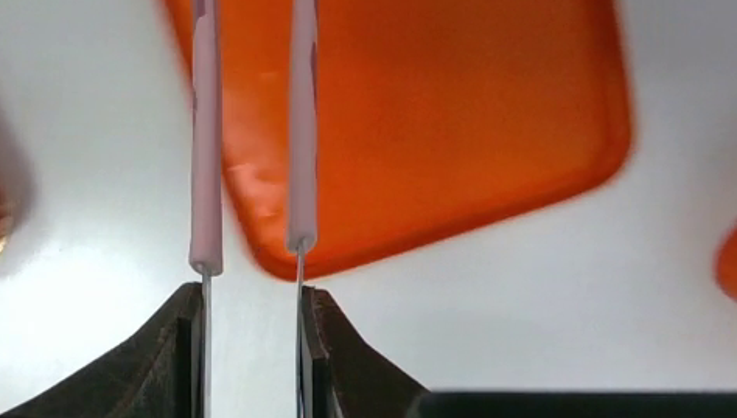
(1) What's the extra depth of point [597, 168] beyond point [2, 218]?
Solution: 2 inches.
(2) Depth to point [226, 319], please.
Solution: 13 inches.
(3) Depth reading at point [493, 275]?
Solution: 13 inches.
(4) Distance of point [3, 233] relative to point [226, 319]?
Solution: 4 inches.
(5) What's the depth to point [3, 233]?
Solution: 11 inches.
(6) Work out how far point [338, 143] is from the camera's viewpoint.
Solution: 12 inches.
